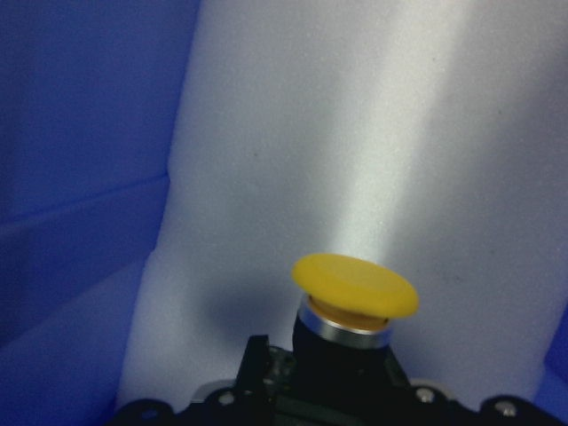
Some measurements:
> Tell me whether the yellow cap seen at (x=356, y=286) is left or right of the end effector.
In this image, the yellow cap seen at (x=356, y=286) sits on the gripper's right.
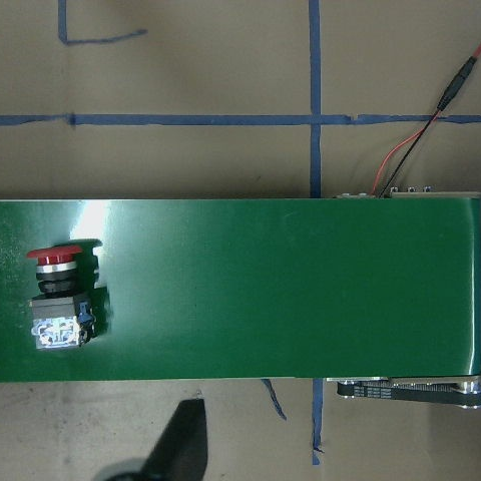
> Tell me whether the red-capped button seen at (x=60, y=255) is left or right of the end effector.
In this image, the red-capped button seen at (x=60, y=255) sits on the gripper's left.
